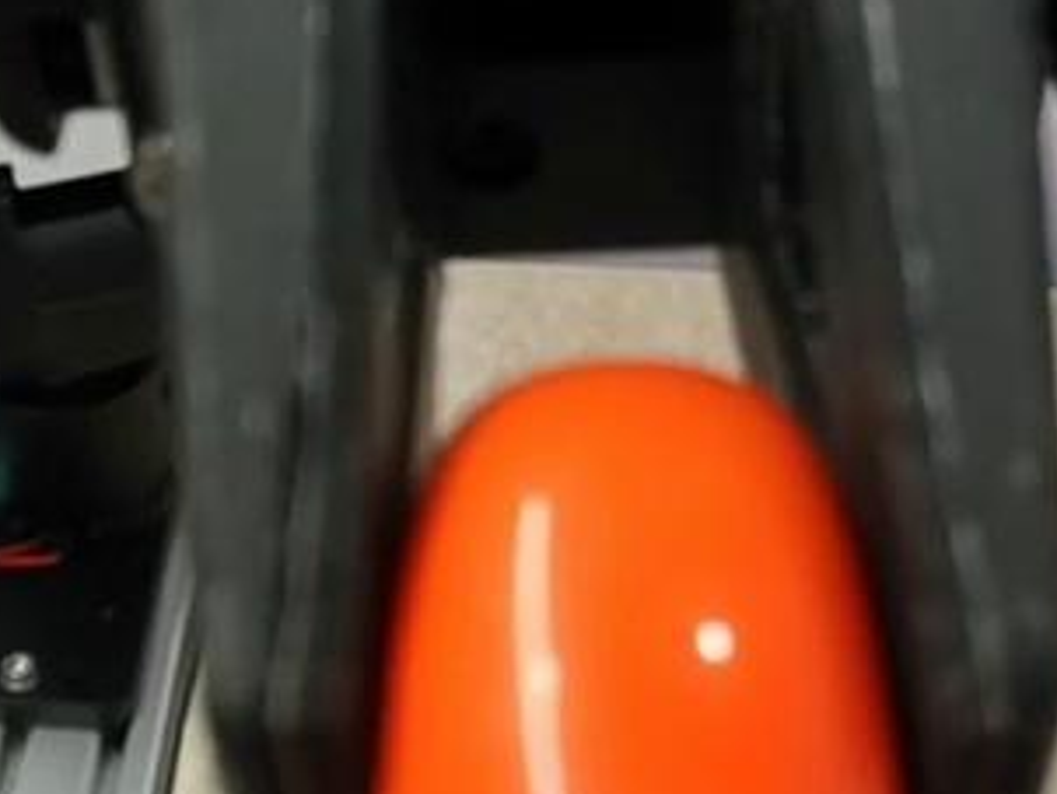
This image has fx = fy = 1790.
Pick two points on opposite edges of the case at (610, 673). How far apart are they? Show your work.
Real span: about 1.9 cm
Endpoints: (390, 673), (880, 673)
Span in the image = 880 - 390 = 490 px
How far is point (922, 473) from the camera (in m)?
0.069
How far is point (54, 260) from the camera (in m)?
0.499
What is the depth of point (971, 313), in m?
0.073
